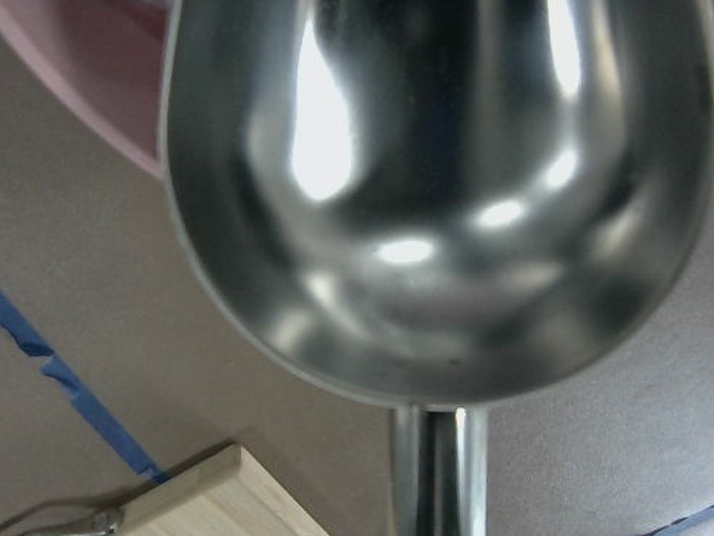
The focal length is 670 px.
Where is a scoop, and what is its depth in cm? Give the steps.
Position in the image: (441, 130)
Edge pixels: (184, 240), (692, 240)
Span in pixels = 692 - 184 = 508 px
Actual span ≈ 9.4 cm
Depth = focal length · actual span / span in pixels = 670 · 9.4 / 508 = 12.4 cm
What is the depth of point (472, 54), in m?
0.130
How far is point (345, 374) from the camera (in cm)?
11.5
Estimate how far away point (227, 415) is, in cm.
29.3
